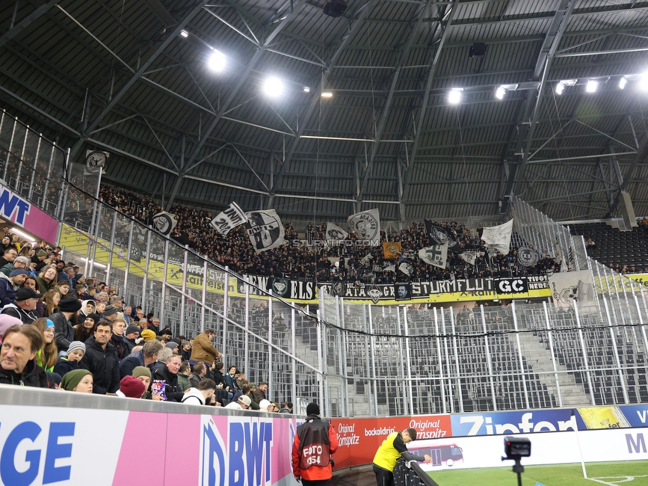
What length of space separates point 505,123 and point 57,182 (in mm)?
26058

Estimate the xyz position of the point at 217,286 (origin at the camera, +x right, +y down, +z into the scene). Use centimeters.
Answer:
(-233, 96, 1146)

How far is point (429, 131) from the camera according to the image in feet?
103

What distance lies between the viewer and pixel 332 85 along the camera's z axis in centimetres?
2790

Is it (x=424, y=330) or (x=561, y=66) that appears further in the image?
(x=561, y=66)

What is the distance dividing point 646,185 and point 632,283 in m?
21.3

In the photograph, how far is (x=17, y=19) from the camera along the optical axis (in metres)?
20.1

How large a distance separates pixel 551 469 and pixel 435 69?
20563 millimetres

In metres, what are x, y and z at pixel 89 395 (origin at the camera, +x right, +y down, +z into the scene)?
(-1.05, 0.69, 2.35)

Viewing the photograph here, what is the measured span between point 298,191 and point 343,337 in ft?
62.9

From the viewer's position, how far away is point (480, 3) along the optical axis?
24.8m

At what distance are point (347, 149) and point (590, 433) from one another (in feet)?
74.1

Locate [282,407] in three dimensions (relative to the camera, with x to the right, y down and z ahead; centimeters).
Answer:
(-84, 332, 1050)

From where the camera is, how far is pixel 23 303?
6.11 m

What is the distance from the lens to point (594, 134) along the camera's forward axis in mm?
32989

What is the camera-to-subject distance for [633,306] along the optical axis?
18.5 m

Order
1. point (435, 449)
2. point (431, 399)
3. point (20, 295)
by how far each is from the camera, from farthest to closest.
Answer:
point (431, 399) > point (435, 449) > point (20, 295)

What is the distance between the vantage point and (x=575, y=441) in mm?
12944

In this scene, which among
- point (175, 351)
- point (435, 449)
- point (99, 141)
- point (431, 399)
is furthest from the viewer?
point (99, 141)

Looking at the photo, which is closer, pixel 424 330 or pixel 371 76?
pixel 424 330

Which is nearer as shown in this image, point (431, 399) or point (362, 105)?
point (431, 399)

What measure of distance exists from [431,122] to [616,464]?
2259 centimetres

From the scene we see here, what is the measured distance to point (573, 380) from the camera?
1649 cm
